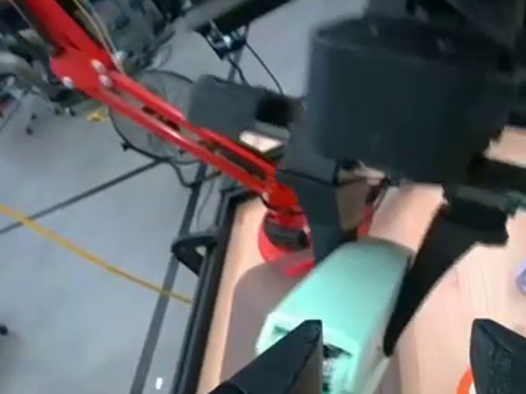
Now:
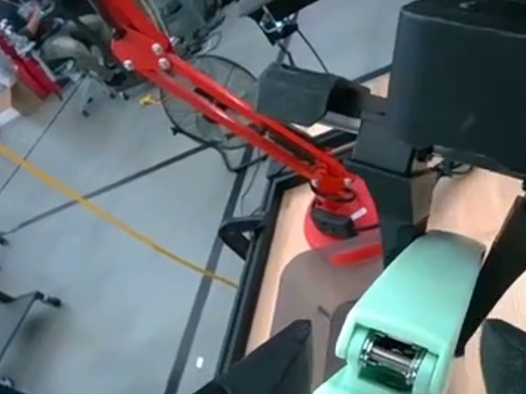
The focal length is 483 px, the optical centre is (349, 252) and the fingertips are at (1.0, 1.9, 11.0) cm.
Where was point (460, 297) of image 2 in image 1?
[381, 298]
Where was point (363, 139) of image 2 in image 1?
[291, 149]
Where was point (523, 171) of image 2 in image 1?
[439, 182]
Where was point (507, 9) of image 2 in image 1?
[414, 34]
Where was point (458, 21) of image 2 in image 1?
[363, 46]
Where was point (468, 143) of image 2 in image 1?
[378, 156]
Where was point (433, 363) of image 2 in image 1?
[347, 362]
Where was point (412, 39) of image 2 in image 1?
[321, 61]
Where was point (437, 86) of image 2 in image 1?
[351, 106]
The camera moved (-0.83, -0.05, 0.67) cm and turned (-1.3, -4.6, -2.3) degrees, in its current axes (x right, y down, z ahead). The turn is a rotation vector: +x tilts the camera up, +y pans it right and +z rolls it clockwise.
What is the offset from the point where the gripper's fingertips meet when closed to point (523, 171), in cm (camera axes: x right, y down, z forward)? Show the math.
Same point in image 1: (439, 182)
Lens distortion: small
With the camera's turn undone = (439, 182) rotated by (1.3, 4.6, 2.3) degrees = (483, 174)
Disparity in x = 483 - 523 = -40 px
Pixels from centre = 483 - 349 = 134 px
Depth = (focal length * move right - pixels from centre * move ahead) / disparity = (483 * (-0.83) - 134 * 0.67) / (-40) = (-400.89 - 89.78) / (-40) = -490.67 / (-40) = 12.3 cm
Right of the camera = (x - centre x) * depth / focal length = (523 - 349) * 12.3 / 483 = 4.4 cm
Down from the camera = (y - centre y) * depth / focal length = (171 - 252) * 12.3 / 483 = -2.1 cm
Offset = (right, down, depth) - fingertips = (4.4, -2.1, 12.3) - (1.0, 1.9, 11.0) = (3.4, -4.0, 1.3) cm
Between the fingers? no
